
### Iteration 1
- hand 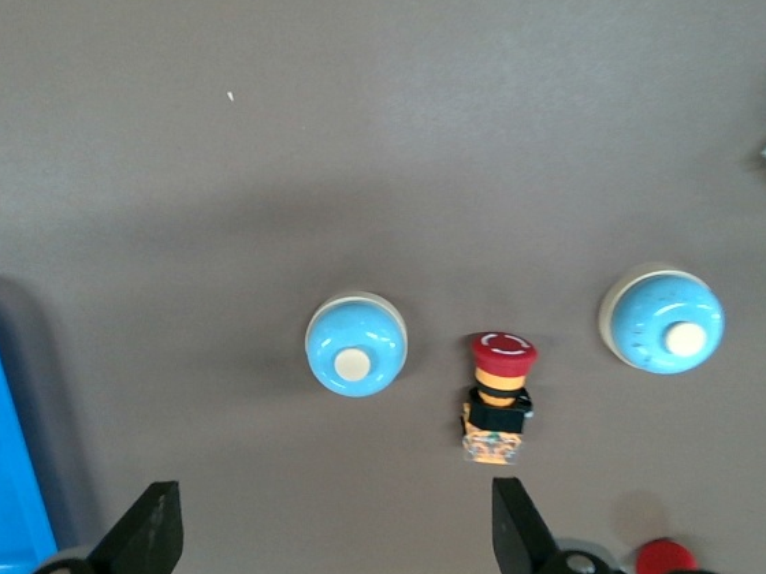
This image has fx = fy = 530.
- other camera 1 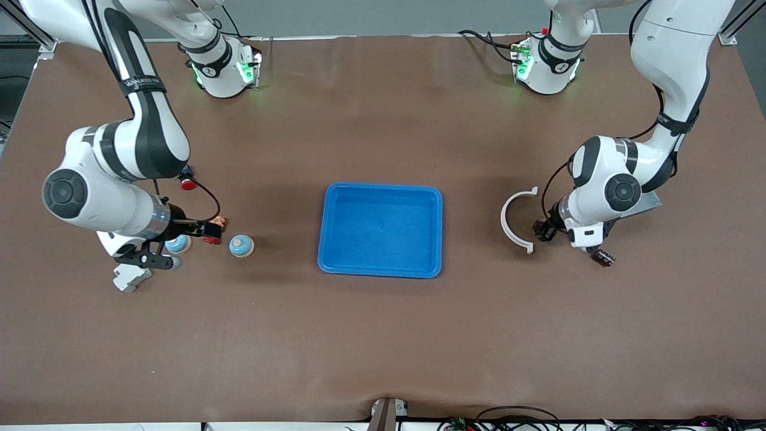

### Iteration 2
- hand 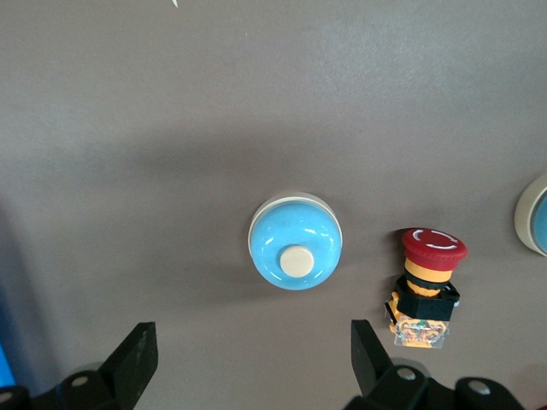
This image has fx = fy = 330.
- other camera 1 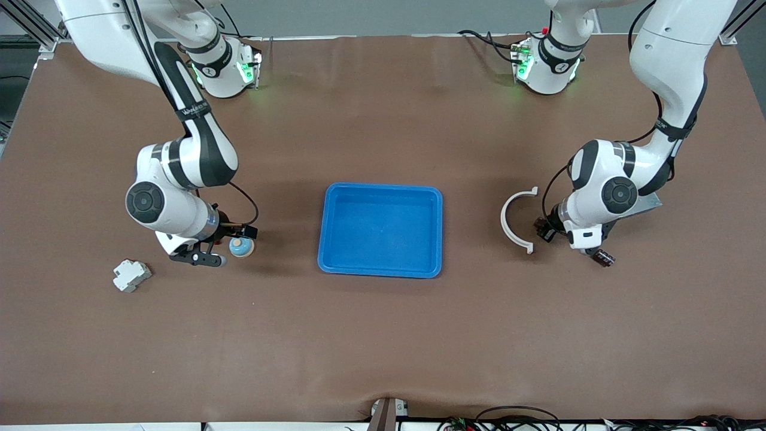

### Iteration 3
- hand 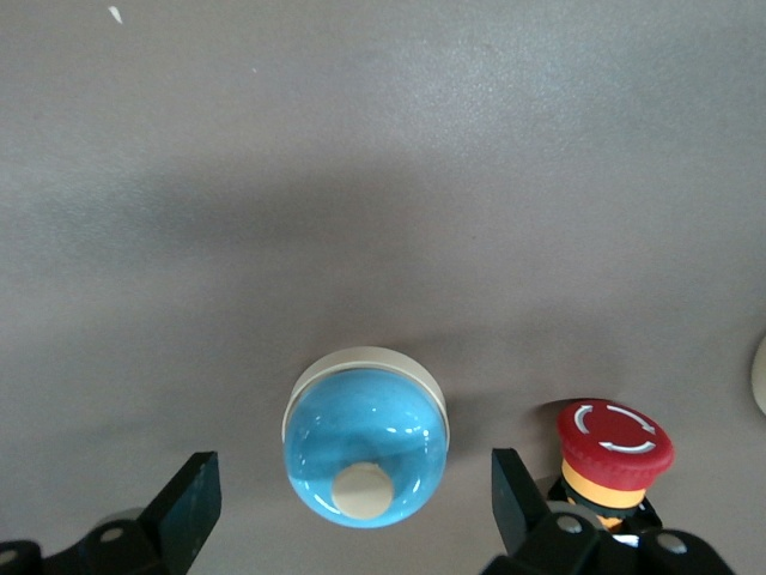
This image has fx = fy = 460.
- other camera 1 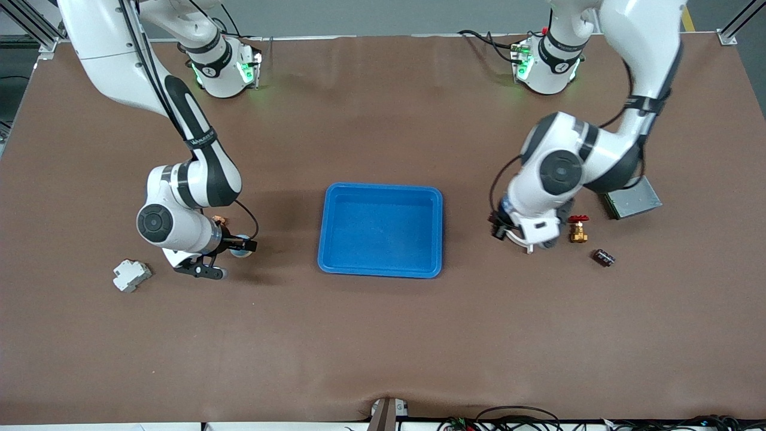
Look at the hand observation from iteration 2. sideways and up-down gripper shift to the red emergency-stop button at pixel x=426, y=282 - right: 10.8 cm, up: 0.6 cm
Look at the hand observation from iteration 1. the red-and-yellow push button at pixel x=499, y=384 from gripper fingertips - 17.1 cm
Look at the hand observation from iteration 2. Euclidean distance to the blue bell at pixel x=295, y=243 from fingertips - 5.5 cm
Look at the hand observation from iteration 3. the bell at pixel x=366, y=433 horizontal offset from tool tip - right: 0.4 cm
